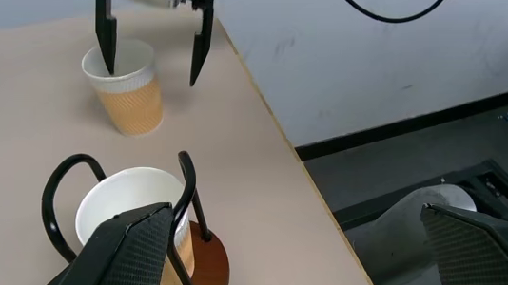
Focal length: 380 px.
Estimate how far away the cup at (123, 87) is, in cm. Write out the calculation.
Physical span ≈ 5.8 cm
Edge pixels: (96, 92), (156, 82)
Span in the image = √((156 − 96)² + (92 − 82)²) = 61 px
Distance = focal length × physical span / span in the image = 380 × 5.8 / 61 = 36.1 cm
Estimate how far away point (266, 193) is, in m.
0.364
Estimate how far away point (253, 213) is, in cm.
34.9
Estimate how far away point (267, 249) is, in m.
0.326
